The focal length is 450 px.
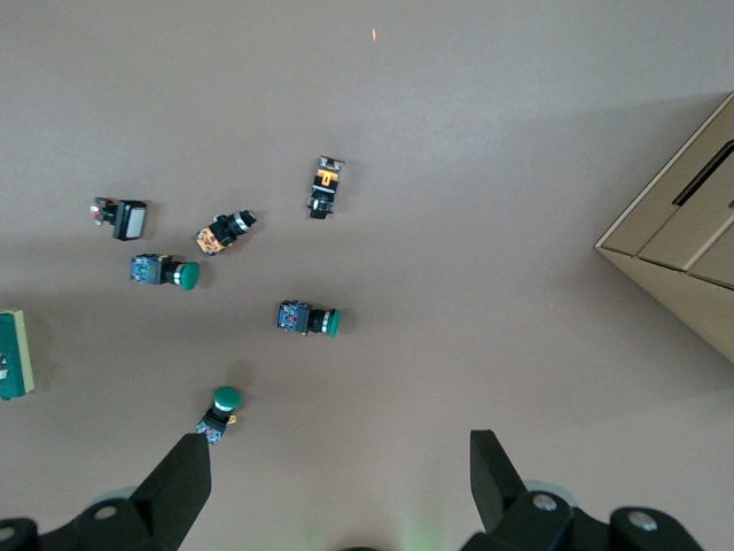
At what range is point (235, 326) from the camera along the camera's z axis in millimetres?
614

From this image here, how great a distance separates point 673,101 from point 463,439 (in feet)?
1.710

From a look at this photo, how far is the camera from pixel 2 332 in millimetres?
584

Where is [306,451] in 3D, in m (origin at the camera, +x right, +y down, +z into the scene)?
(-0.093, 0.259, 0.657)

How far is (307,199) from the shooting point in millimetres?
573

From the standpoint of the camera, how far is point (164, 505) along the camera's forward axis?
11.7 cm

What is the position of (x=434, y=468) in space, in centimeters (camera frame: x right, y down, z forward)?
(9.6, 28.6, 66.0)

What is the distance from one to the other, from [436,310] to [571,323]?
0.613 feet

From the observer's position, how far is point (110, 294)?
0.606 m

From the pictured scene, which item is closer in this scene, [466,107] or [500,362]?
[466,107]

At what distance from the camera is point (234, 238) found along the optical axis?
0.569 metres

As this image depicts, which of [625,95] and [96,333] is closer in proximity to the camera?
[625,95]

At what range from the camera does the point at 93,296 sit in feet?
1.994

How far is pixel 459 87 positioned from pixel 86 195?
49.8 cm

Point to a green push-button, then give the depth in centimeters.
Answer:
(220, 410), 61.2 centimeters

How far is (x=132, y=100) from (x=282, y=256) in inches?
10.54

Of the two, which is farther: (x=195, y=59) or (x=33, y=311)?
(x=33, y=311)

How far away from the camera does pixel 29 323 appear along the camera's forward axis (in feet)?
2.027
